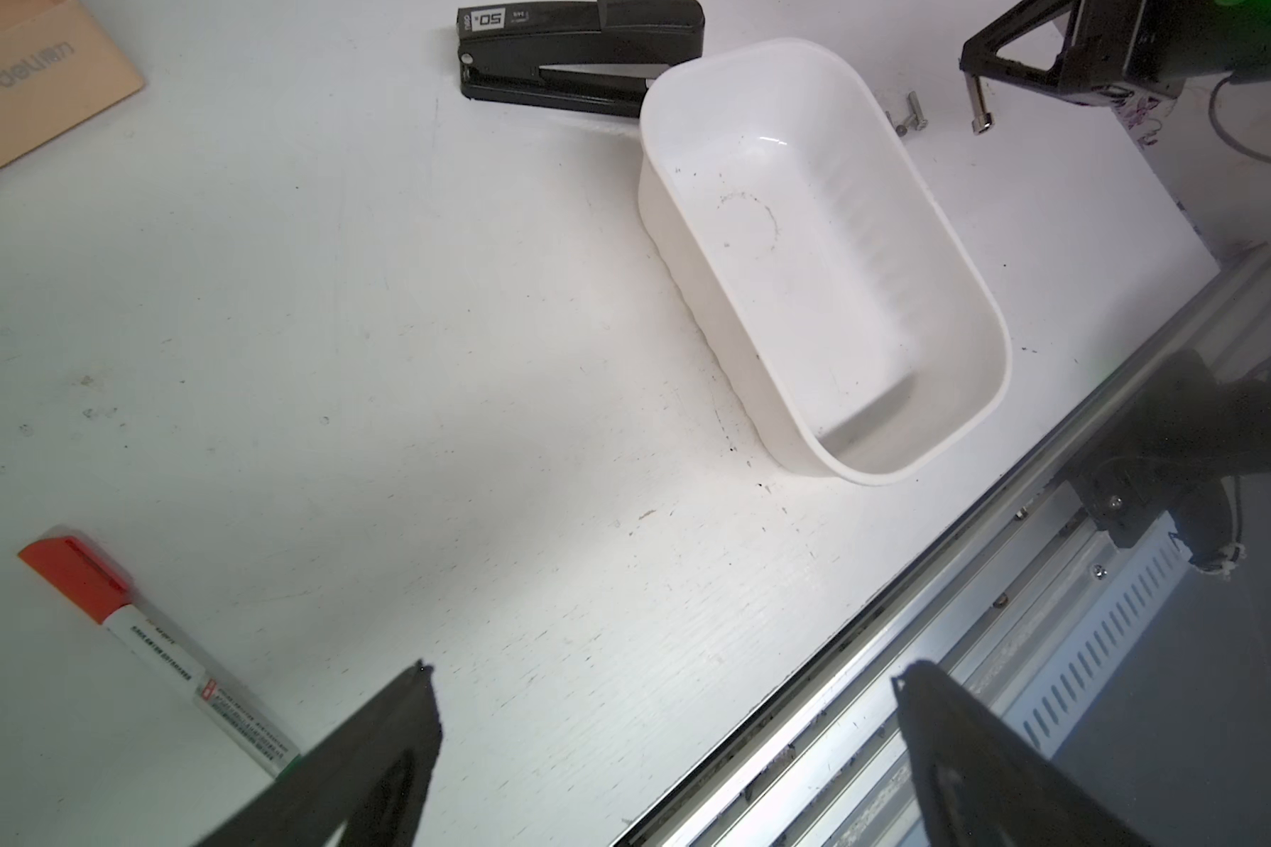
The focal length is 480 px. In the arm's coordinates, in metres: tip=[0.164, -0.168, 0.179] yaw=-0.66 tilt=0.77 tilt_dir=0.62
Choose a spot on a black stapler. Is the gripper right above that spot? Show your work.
Black stapler: at (542, 52)
Going straight down, the gripper lands at: (588, 602)
Error right in the picture ≈ -0.044 m
Error up in the picture ≈ 0.294 m
Picture right, in the arm's axes = (cos(yaw), sin(yaw)) = (cos(-0.66), sin(-0.66)) = (0.790, -0.613)
Picture up, in the arm's axes = (-sin(yaw), cos(yaw)) = (0.613, 0.790)
Move = error right × picture right + error up × picture up = -0.044 × (0.790, -0.613) + 0.294 × (0.613, 0.790) = (0.145, 0.259) m
Goal = tip + move = (0.164, -0.168) + (0.145, 0.259) = (0.309, 0.091) m
Length of the move = √(0.145² + 0.259²) = 0.297 m
Lined up (within 0.02 m)? 0.297 ≥ 0.02, so no
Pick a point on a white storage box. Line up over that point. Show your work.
White storage box: at (840, 301)
Going straight down, the gripper lands at: (588, 602)
Error right in the picture ≈ 0.168 m
Error up in the picture ≈ 0.185 m
Picture right, in the arm's axes = (cos(yaw), sin(yaw)) = (cos(-0.66), sin(-0.66)) = (0.790, -0.613)
Picture up, in the arm's axes = (-sin(yaw), cos(yaw)) = (0.613, 0.790)
Move = error right × picture right + error up × picture up = 0.168 × (0.790, -0.613) + 0.185 × (0.613, 0.790) = (0.246, 0.043) m
Goal = tip + move = (0.164, -0.168) + (0.246, 0.043) = (0.410, -0.125) m
Length of the move = √(0.246² + 0.043²) = 0.250 m
Lined up to begin with (within 0.02 m)? 0.250 ≥ 0.02, so no
